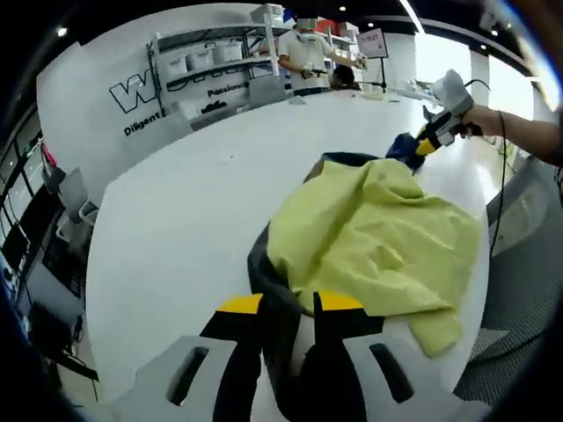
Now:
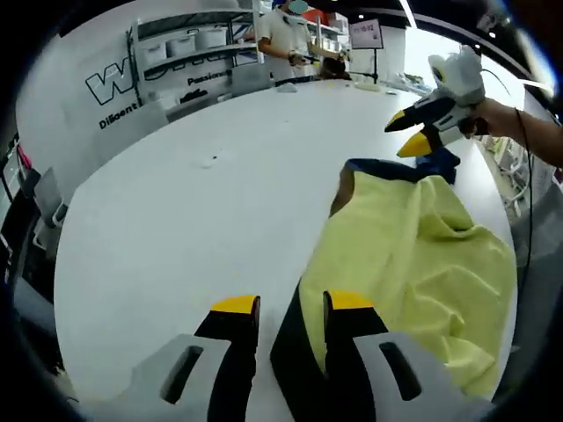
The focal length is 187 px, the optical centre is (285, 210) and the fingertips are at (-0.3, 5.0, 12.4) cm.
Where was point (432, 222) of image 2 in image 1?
[376, 191]
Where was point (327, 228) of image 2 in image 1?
[287, 203]
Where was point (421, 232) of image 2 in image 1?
[366, 198]
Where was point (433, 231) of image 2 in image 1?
[378, 197]
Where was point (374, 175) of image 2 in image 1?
[341, 163]
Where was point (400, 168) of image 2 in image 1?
[366, 157]
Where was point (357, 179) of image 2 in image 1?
[325, 166]
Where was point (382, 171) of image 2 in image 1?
[349, 160]
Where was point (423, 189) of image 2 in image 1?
[370, 167]
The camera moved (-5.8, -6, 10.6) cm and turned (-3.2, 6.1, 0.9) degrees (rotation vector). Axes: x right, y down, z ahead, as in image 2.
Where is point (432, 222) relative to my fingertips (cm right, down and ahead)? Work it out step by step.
Same point in image 1: (376, 191)
Lens distortion: too large to triangulate
Depth by eye ≈ 16.0 cm
Right of the camera ≈ 16.3 cm
Down from the camera ≈ 1.4 cm
From the fingertips = (right, down, depth) - fingertips = (16.3, 1.4, 16.0) - (-0.3, 5.0, 12.4) = (16.6, -3.6, 3.6) cm
Between the fingers? no
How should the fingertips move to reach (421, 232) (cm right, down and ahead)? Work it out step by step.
Same point in image 1: (366, 198)
Lens distortion: too large to triangulate
Depth by eye ≈ 16.7 cm
Right of the camera ≈ 15.2 cm
Down from the camera ≈ 2.4 cm
From the fingertips = (right, down, depth) - fingertips = (15.2, 2.4, 16.7) - (-0.3, 5.0, 12.4) = (15.5, -2.6, 4.3) cm
Between the fingers? no
